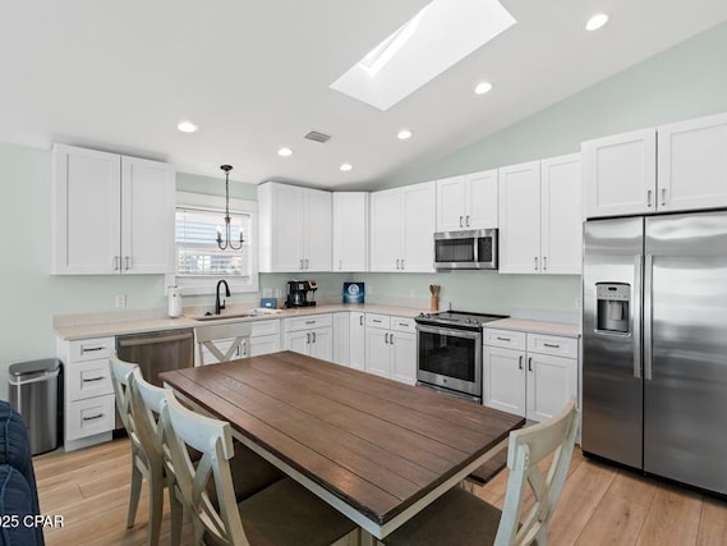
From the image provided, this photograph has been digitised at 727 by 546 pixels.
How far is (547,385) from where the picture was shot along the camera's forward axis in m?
3.05

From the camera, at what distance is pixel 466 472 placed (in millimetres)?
1244

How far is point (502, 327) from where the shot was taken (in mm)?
3303

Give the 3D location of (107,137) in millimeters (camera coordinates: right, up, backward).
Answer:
(-2112, 1124, -3183)

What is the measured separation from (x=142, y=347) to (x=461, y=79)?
11.4ft

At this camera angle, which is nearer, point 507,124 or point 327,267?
point 507,124

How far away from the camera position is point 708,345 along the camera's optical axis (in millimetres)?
2200

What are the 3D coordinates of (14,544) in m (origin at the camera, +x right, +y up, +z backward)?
(-0.81, -0.63, -0.91)

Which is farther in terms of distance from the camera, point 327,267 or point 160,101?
point 327,267

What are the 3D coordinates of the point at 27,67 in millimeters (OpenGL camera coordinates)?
(-2079, 1277, -2402)

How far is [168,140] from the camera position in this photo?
3.35m

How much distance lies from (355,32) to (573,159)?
2065 millimetres

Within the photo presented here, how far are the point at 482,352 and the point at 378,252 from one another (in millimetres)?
1879

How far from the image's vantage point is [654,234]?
2388mm

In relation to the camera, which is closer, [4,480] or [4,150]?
[4,480]

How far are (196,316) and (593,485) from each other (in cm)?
379

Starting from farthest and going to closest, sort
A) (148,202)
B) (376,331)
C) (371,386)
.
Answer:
1. (376,331)
2. (148,202)
3. (371,386)

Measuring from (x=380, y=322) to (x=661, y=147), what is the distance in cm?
302

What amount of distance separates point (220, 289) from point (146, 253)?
92 centimetres

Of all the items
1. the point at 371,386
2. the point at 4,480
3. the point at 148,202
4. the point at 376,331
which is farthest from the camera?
the point at 376,331

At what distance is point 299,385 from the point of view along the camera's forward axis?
6.56 feet

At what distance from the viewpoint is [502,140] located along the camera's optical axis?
3.96 metres

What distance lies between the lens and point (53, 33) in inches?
85.9
